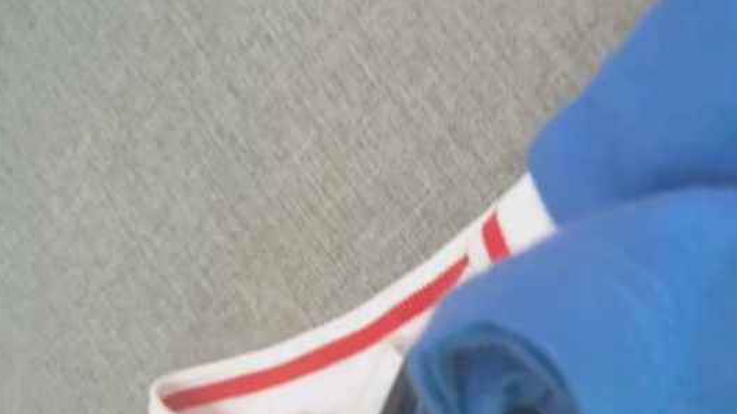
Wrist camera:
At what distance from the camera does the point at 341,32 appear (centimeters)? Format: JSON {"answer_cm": 14.9}
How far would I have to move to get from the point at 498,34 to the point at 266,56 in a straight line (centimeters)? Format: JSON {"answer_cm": 5.0}
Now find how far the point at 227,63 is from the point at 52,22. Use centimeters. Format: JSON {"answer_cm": 4.9}
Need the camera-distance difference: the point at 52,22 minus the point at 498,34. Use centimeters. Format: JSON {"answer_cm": 3.7}
